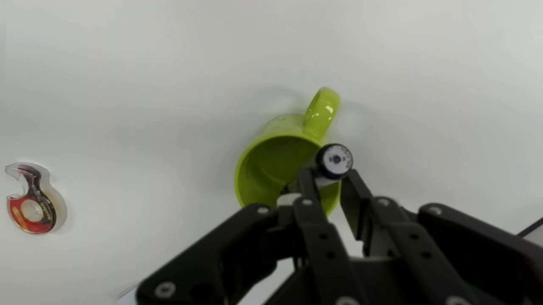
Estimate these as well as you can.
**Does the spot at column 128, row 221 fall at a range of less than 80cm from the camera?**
Yes

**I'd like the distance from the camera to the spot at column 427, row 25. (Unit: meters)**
0.288m

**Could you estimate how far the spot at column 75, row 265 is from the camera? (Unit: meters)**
0.422m

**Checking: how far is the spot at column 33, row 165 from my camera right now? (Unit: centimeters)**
37.9cm

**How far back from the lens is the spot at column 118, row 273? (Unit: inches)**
16.5in

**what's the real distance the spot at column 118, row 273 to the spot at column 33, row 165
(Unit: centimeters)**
17.4cm

